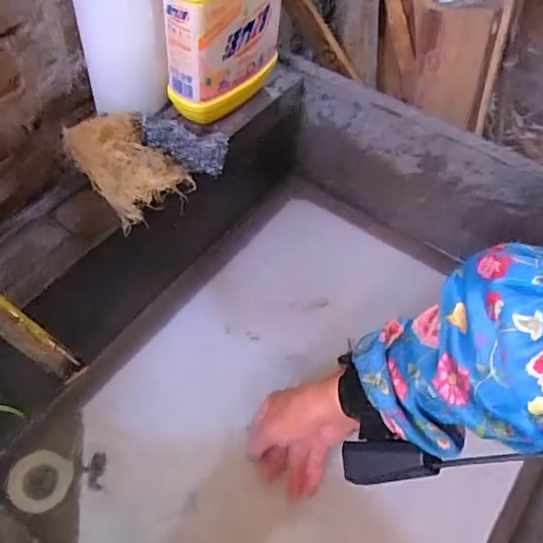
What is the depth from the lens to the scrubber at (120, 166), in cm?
53.8
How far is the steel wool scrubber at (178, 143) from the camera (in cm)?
55.1
